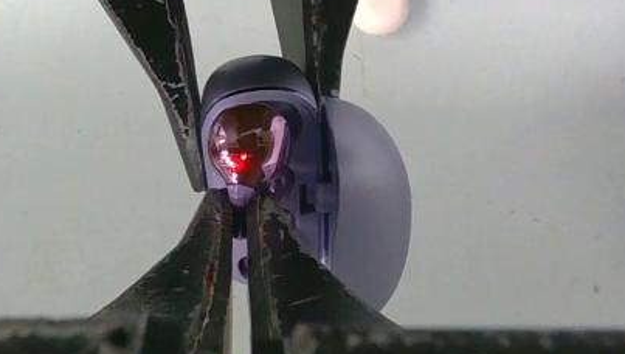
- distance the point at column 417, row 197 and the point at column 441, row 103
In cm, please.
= 6.6
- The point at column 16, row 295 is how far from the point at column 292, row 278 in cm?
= 35.4
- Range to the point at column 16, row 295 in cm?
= 39.4
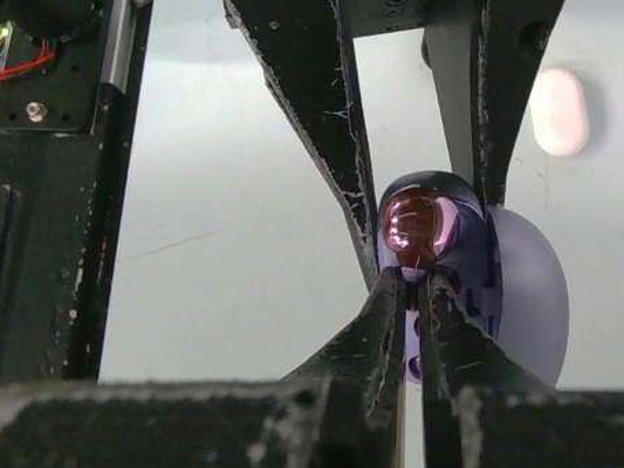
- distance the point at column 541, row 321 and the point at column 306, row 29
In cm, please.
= 8.7
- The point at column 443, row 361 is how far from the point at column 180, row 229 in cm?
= 38.0
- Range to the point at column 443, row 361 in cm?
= 8.5
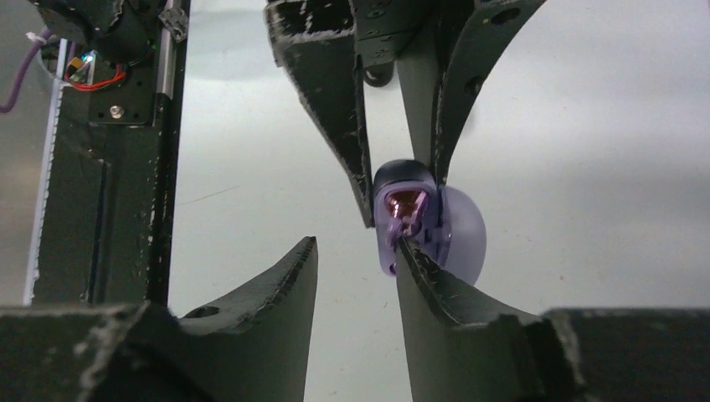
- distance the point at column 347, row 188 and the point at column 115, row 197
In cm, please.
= 26.6
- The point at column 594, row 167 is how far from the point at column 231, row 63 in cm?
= 47.1
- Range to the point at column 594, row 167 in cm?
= 44.9
